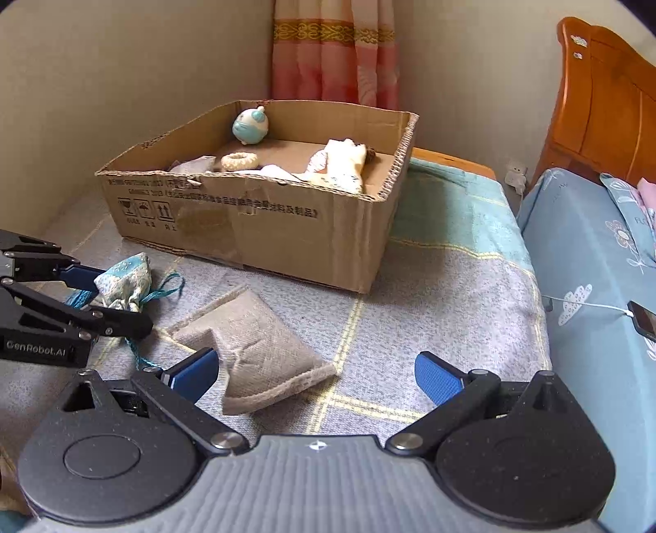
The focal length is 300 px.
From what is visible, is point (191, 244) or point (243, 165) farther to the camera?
point (243, 165)

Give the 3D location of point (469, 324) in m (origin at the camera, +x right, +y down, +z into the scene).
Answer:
(0.106, 0.029, 0.192)

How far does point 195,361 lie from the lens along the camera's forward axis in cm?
11.0

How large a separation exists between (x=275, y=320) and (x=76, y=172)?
0.398m

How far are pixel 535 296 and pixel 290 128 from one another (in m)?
0.355

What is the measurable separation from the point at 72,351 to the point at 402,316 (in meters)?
0.200

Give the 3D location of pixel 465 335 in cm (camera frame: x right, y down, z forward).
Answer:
(9.9, 3.6, 18.6)

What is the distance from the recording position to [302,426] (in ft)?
0.492

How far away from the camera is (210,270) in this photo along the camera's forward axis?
0.756 ft

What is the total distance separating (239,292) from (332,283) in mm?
65

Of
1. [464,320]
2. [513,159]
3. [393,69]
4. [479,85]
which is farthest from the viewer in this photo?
[513,159]

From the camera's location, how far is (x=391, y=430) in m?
0.146

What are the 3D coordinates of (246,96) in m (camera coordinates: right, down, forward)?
(-0.180, -0.475, 0.668)

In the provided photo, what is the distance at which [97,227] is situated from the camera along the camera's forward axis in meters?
0.280

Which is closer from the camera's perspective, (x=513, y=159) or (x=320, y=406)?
(x=320, y=406)

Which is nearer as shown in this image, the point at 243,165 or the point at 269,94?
the point at 243,165

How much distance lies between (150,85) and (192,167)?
295mm

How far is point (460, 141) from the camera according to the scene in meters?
1.011

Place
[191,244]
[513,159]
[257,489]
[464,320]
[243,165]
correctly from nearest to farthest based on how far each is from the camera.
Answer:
1. [257,489]
2. [464,320]
3. [191,244]
4. [243,165]
5. [513,159]

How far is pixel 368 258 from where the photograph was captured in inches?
7.13

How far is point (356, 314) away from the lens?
20.3 centimetres

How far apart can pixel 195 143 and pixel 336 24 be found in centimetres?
58.7

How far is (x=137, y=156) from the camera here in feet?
0.817
